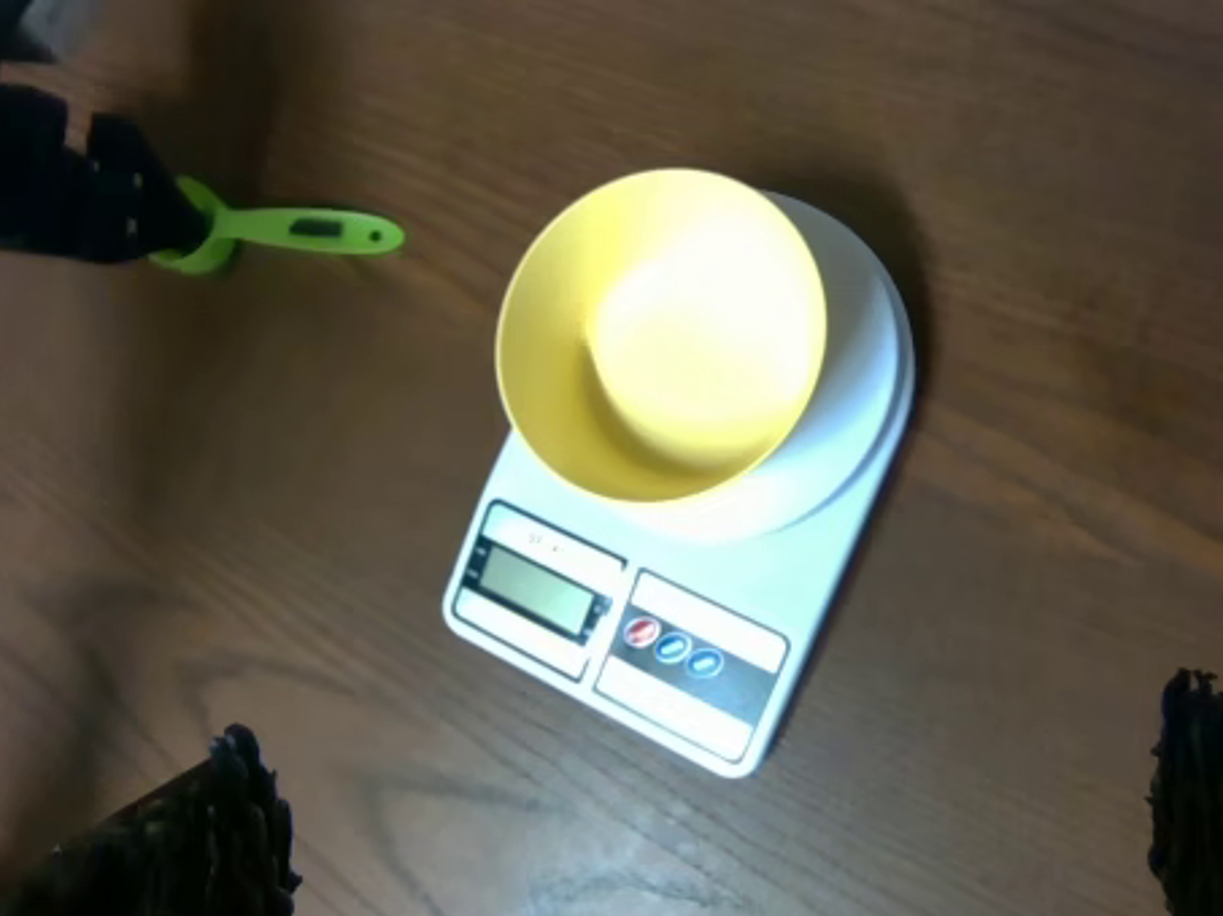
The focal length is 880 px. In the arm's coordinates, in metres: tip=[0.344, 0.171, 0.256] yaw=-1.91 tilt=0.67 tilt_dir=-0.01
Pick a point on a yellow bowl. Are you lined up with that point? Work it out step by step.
Yellow bowl: at (660, 336)
Spot straight below the gripper: (861, 703)
Gap right in the picture ≈ -0.071 m
Gap up in the picture ≈ 0.140 m
Picture right, in the arm's axes = (cos(yaw), sin(yaw)) = (cos(-1.91), sin(-1.91)) = (-0.333, -0.943)
Picture up, in the arm's axes = (-sin(yaw), cos(yaw)) = (0.943, -0.333)
Move = gap right × picture right + gap up × picture up = -0.071 × (-0.333, -0.943) + 0.140 × (0.943, -0.333) = (0.156, 0.020) m
Goal = tip + move = (0.344, 0.171) + (0.156, 0.020) = (0.500, 0.191) m
Distance to move = √(0.156² + 0.020²) = 0.157 m
Lined up (within 0.02 m)? 0.157 ≥ 0.02, so no
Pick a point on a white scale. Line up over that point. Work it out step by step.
White scale: at (654, 609)
Spot straight below the gripper: (861, 703)
Gap right in the picture ≈ -0.080 m
Gap up in the picture ≈ 0.037 m
Picture right, in the arm's axes = (cos(yaw), sin(yaw)) = (cos(-1.91), sin(-1.91)) = (-0.333, -0.943)
Picture up, in the arm's axes = (-sin(yaw), cos(yaw)) = (0.943, -0.333)
Move = gap right × picture right + gap up × picture up = -0.080 × (-0.333, -0.943) + 0.037 × (0.943, -0.333) = (0.062, 0.063) m
Goal = tip + move = (0.344, 0.171) + (0.062, 0.063) = (0.406, 0.234) m
Distance to move = √(0.062² + 0.063²) = 0.088 m
Lined up before the move (within 0.02 m)? 0.088 ≥ 0.02, so no
